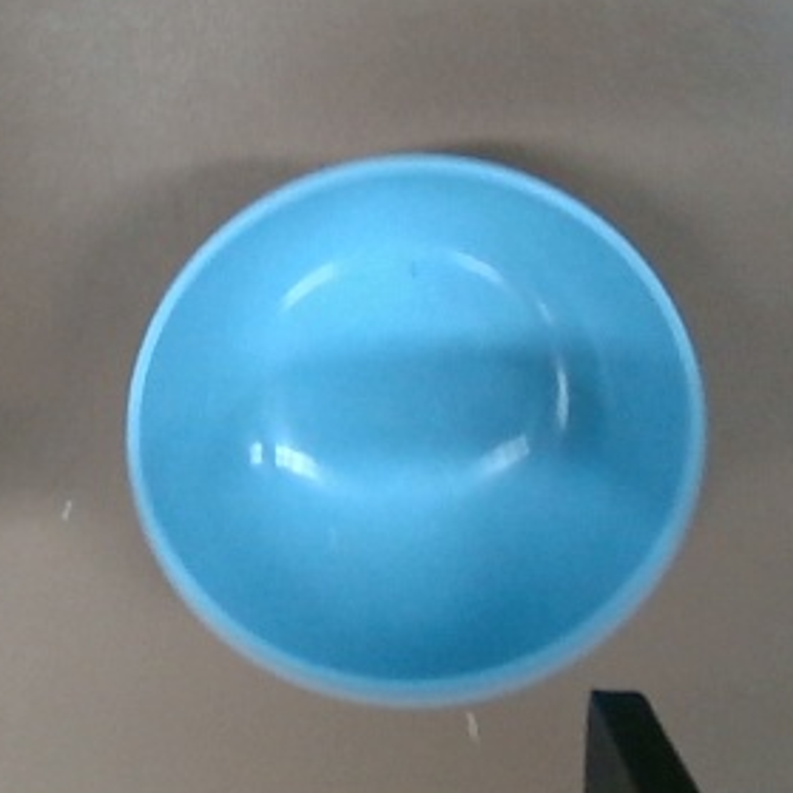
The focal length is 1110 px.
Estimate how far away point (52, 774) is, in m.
0.343
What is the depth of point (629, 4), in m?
0.282
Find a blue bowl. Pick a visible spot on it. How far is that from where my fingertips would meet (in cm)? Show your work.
Where the fingertips would meet: pixel (260, 755), depth ≈ 16.4 cm
Blue bowl: pixel (419, 419), depth ≈ 30.6 cm
Ahead = object depth - fingertip depth = 30.6 - 16.4 = 14.2 cm
Right of the fingertips ≈ 3.5 cm
Down from the fingertips ≈ -4.0 cm
Straight-line distance = √(ahead² + right² + down²) = √(14.2² + 3.5² + (-4.0)²) = 15.2 cm
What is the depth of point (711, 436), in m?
0.313
